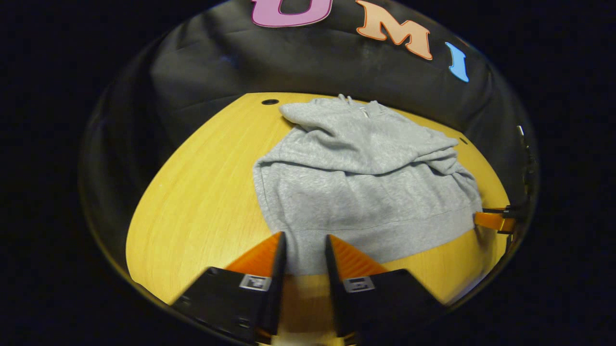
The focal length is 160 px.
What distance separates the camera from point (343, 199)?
17.5cm

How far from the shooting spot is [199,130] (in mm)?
293

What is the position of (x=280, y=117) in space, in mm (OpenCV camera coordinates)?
(-65, -158, 340)

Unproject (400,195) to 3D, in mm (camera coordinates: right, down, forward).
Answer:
(128, 31, 184)

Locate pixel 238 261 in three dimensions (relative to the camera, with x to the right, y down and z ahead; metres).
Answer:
(-0.048, 0.069, 0.085)

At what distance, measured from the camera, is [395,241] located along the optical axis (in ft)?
0.446

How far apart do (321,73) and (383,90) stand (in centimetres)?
25.4

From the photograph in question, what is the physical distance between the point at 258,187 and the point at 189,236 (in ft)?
0.384

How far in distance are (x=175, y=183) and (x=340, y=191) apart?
253 millimetres

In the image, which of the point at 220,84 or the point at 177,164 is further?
the point at 220,84

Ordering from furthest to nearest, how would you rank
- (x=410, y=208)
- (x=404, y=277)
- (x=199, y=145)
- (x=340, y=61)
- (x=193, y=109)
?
1. (x=193, y=109)
2. (x=340, y=61)
3. (x=199, y=145)
4. (x=410, y=208)
5. (x=404, y=277)

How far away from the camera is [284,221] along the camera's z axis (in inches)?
6.12

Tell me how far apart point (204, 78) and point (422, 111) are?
942 mm

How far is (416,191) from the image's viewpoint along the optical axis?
190 millimetres

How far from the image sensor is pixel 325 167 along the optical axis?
0.672 ft

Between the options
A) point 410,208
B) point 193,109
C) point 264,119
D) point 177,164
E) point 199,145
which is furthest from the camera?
point 193,109

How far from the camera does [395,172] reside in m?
0.216

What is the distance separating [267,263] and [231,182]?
0.466 feet

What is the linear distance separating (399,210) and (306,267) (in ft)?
0.439

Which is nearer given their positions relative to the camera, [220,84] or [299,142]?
[299,142]

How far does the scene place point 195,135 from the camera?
0.910 feet

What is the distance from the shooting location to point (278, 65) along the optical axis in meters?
0.412

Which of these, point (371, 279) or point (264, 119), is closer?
point (371, 279)
